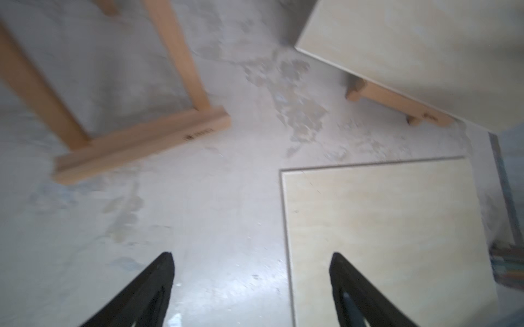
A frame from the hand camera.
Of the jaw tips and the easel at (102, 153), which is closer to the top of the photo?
The easel at (102, 153) is closer to the top edge than the jaw tips.
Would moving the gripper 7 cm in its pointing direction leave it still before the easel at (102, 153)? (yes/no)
Yes.
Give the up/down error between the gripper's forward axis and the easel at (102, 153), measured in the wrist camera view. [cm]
The easel at (102, 153) is 0.5 cm up.
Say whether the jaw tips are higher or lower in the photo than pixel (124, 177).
In the photo, the jaw tips appear lower than pixel (124, 177).
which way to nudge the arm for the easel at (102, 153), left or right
That's left.
